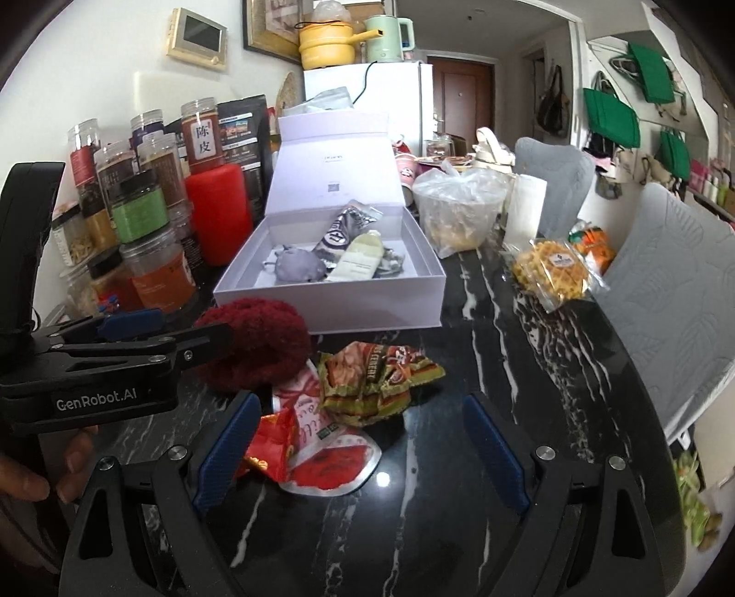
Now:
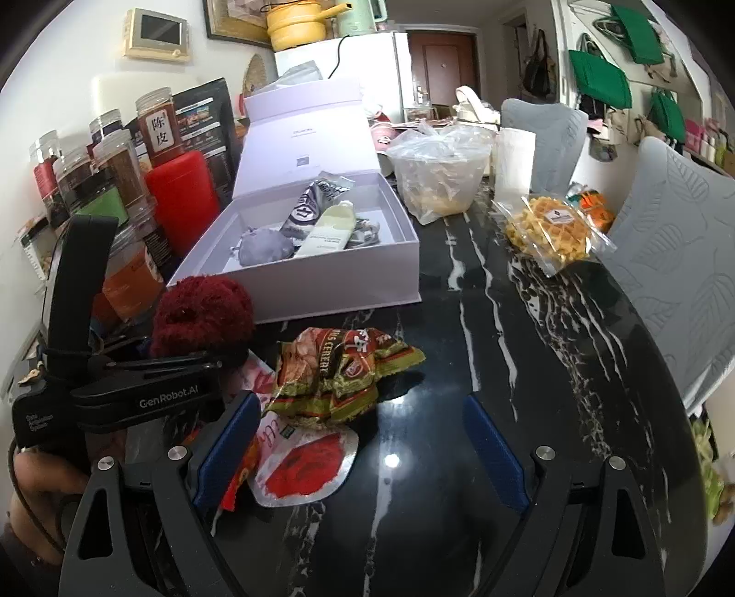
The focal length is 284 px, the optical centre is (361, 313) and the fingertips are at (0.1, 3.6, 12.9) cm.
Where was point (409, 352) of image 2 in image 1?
[432, 367]
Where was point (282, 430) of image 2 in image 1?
[321, 429]
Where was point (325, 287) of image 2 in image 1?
[356, 309]
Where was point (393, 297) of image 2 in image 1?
[417, 321]
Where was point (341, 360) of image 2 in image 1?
[385, 369]
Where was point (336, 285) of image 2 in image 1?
[367, 308]
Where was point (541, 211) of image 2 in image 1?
[545, 254]
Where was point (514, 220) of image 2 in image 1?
[522, 261]
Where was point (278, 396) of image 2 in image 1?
[331, 395]
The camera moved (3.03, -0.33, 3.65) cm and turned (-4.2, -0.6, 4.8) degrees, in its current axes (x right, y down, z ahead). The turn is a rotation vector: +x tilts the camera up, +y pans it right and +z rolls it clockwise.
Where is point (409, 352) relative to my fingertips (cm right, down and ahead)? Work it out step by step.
Match in image 1: (432, 367)
Lens distortion: too large to triangulate
Depth ≈ 17.5 cm
Right of the camera = (x - centre x) · depth / focal length = (409 - 361) · 17.5 / 284 = 3.0 cm
Down from the camera = (y - centre y) · depth / focal length = (352 - 313) · 17.5 / 284 = 2.4 cm
Offset = (right, down, depth) - fingertips = (3.0, 2.4, 17.5) - (0.1, 3.6, 12.9) = (2.9, -1.2, 4.6) cm
Between the fingers? no
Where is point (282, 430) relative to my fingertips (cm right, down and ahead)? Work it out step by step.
Match in image 1: (321, 429)
Lens distortion: too large to triangulate
Depth ≈ 15.5 cm
Right of the camera ≈ -4.8 cm
Down from the camera ≈ 7.0 cm
Offset = (right, down, depth) - fingertips = (-4.8, 7.0, 15.5) - (0.1, 3.6, 12.9) = (-4.9, 3.4, 2.6) cm
Between the fingers? no
